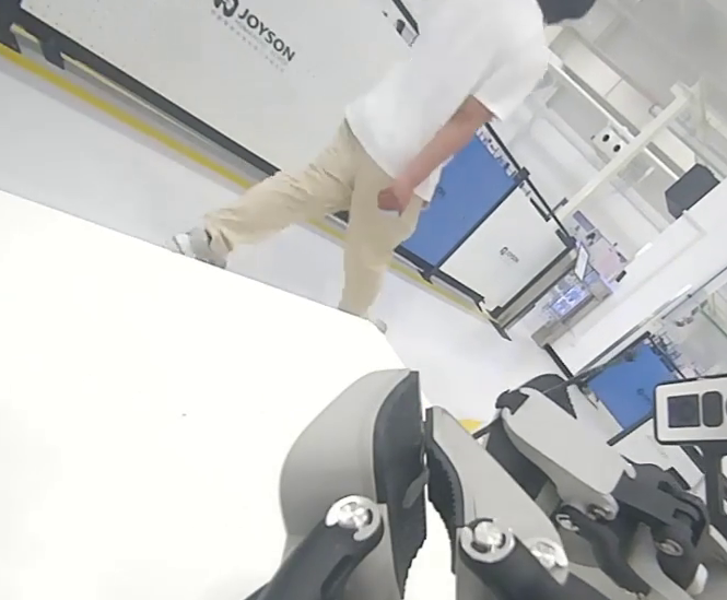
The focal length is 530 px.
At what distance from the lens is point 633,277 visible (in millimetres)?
3487

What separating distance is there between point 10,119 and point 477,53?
4.361ft

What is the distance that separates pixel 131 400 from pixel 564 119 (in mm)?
5749

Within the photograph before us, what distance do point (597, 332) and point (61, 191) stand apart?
3.384 meters

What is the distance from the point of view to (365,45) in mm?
2344

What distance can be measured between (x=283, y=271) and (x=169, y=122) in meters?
0.849

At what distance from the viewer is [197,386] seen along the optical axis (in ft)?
1.407

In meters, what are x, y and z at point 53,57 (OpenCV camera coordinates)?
(-1.035, -0.790, 1.995)

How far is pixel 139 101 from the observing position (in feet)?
7.308

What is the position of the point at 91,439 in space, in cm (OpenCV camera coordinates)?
(-17.5, 9.1, 32.6)

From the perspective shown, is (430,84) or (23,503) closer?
(23,503)

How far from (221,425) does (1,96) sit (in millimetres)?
1726

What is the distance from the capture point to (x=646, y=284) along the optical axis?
3400 millimetres

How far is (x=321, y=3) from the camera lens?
2.180m

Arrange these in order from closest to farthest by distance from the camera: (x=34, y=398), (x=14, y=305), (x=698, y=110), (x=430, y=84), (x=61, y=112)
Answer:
1. (x=34, y=398)
2. (x=14, y=305)
3. (x=430, y=84)
4. (x=61, y=112)
5. (x=698, y=110)

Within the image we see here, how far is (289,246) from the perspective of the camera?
2270 mm

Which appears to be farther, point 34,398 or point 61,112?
point 61,112

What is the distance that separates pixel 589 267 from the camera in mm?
3958

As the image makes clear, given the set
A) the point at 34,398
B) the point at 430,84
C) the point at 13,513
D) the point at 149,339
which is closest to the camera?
the point at 13,513

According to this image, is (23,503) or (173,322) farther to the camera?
(173,322)

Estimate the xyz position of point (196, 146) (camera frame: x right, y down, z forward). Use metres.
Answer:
(-0.700, -0.625, 2.394)

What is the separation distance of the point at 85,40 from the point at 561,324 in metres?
3.602

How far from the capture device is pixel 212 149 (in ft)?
8.059
